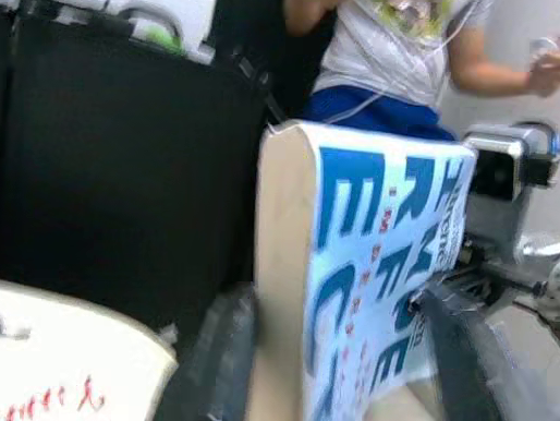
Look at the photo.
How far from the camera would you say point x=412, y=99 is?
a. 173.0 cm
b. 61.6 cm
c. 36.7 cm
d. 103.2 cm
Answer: d.
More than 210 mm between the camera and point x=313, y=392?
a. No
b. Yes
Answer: a.
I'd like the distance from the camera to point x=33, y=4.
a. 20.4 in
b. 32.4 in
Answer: b.
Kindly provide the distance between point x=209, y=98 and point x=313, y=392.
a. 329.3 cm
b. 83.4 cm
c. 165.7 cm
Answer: b.
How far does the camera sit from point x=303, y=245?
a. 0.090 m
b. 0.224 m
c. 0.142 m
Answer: a.
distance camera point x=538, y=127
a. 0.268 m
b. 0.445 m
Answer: a.
